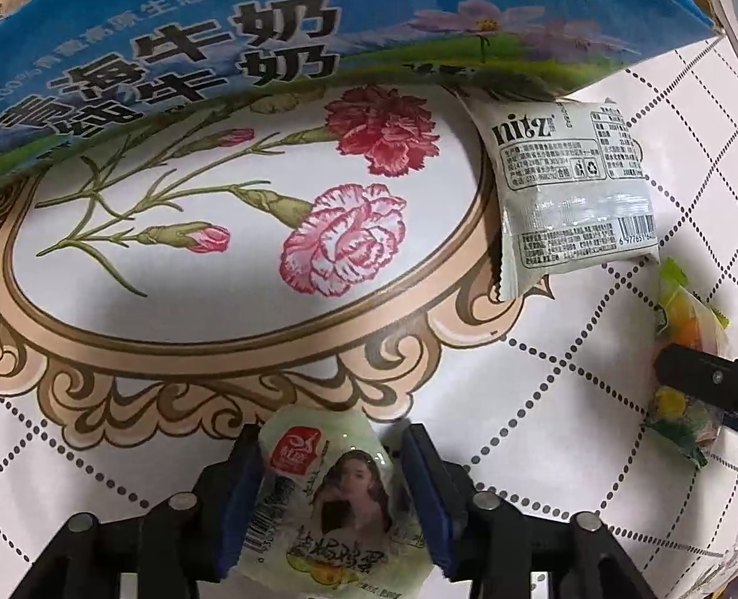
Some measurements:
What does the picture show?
A dark gripper is positioned around a small pale green snack packet on a floral-patterned surface, with other packets and a blue carton nearby.

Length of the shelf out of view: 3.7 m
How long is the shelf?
3.7 m

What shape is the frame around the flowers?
The frame around the flowers is oval.

What distance is there between point [117, 168] and the pale green egg snack packet @ [334, 513]?
roughly 16 centimeters

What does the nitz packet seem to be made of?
It seems to be made of thin plastic film.

